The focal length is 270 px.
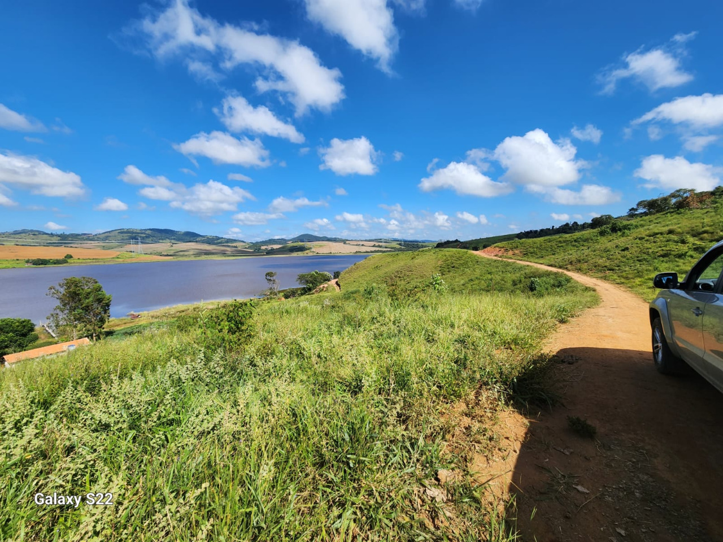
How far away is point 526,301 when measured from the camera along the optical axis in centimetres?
1027

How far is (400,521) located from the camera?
2.32 meters

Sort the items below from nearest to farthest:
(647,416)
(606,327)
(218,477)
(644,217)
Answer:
(218,477) → (647,416) → (606,327) → (644,217)

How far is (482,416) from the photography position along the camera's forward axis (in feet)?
12.0

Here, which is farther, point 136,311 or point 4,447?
point 136,311

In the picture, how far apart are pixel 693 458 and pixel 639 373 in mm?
2275

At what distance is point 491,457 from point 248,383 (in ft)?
11.1

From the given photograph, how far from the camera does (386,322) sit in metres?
7.43

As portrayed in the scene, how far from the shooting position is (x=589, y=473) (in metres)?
2.82

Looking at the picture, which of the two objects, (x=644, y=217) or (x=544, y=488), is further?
(x=644, y=217)

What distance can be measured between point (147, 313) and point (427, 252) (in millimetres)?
61862

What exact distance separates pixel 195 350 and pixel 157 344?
150 cm

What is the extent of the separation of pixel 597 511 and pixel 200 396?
4.61m

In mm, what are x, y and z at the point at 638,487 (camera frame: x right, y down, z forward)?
(2726, 2131, 2627)

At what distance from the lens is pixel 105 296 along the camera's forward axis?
1655 inches

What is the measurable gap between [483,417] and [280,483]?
270 cm

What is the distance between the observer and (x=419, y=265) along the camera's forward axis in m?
46.5

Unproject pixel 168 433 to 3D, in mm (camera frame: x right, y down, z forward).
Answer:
(-2088, 1764, 2891)

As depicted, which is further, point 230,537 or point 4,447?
point 4,447

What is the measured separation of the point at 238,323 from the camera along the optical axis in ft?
22.2

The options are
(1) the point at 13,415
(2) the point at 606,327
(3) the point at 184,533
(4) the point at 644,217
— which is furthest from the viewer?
(4) the point at 644,217

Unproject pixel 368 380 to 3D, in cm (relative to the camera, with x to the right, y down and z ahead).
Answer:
(10, 160, 389)

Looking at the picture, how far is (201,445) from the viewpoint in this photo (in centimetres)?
279
